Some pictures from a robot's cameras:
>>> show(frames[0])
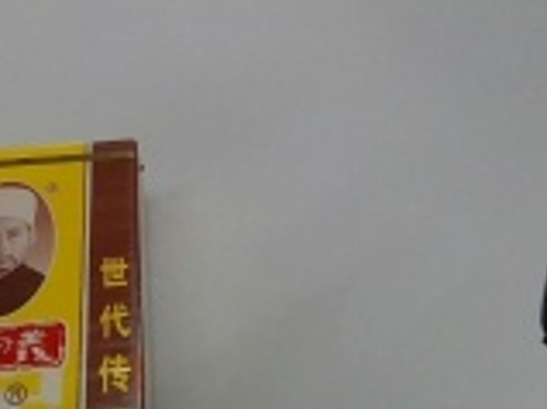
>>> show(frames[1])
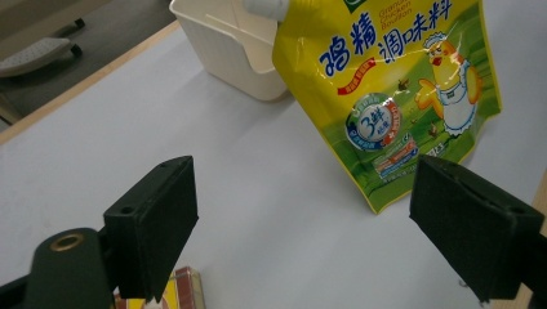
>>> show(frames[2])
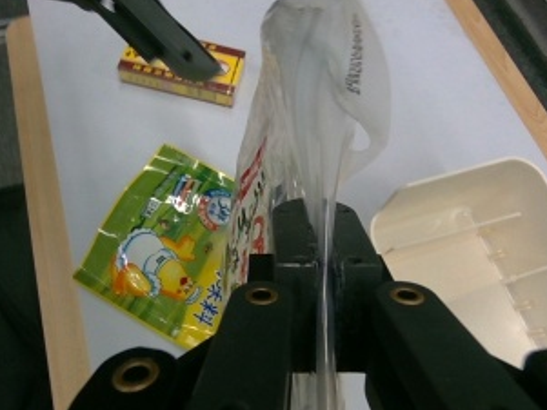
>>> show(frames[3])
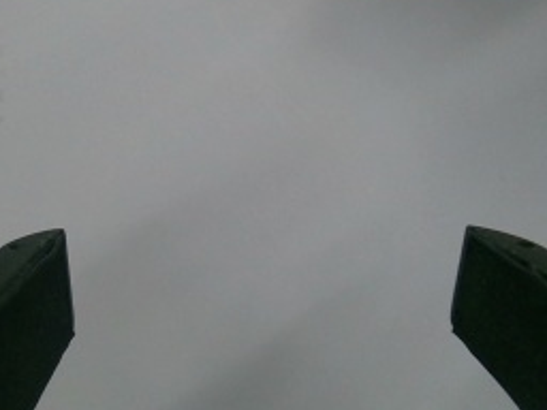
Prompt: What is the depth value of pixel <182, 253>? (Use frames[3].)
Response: 17.7cm from the camera.

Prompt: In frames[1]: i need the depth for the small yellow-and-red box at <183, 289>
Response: Roughly 19.9cm.

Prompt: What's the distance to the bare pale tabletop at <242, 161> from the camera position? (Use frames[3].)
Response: 20.3cm, roughly.

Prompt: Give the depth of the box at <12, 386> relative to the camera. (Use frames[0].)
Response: Close to 13.4cm.

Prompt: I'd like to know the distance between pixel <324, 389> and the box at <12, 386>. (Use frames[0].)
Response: That's roughly 6.5cm.

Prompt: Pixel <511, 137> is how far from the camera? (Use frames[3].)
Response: 20.0cm, roughly.

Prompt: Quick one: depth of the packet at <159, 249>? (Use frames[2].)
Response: It's 32.8cm away.

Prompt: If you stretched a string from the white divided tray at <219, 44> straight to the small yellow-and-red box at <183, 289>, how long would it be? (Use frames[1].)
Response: I get 22.5cm.

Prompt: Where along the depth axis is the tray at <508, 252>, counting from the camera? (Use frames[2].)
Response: Roughly 35.9cm.

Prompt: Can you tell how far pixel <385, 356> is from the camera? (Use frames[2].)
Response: Estimated at 6.6cm.

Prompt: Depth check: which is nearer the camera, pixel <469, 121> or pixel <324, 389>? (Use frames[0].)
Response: It looks like pixel <324, 389> is nearer.

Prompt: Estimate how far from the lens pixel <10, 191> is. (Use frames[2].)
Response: The camera is 51.3cm from pixel <10, 191>.

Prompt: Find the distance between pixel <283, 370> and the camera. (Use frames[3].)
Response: Roughly 14.8cm from the viewpoint.

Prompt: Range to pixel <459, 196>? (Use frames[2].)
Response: Its depth is about 36.0cm.

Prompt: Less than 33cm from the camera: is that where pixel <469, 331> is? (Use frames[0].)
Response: Yes.

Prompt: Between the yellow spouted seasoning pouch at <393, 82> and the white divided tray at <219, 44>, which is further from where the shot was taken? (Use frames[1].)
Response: Farther: the white divided tray

